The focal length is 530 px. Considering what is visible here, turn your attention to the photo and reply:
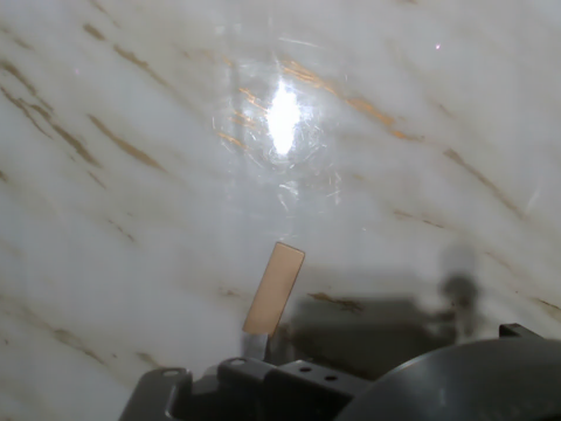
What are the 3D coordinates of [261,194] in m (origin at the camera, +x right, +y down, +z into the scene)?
(-0.016, -0.013, 0.429)

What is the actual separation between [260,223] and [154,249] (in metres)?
0.088

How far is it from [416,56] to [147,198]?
245 millimetres

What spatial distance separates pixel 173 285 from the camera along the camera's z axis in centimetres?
43.2

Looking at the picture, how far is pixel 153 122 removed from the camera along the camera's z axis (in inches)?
16.89

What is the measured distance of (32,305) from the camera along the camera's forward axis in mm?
434

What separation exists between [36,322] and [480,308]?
361mm

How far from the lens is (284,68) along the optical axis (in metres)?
0.426

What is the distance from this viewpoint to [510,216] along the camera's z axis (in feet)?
1.391

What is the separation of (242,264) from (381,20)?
0.226 meters

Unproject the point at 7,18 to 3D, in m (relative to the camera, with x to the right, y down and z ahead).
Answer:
(-0.218, -0.154, 0.429)

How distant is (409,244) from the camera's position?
42.7cm

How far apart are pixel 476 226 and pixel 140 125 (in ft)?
0.927

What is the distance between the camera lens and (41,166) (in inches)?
17.00

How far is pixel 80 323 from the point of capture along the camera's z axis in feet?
1.423

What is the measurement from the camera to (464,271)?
42.6 cm

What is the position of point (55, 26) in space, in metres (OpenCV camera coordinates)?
(-0.180, -0.147, 0.429)

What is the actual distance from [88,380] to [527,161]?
0.397 meters
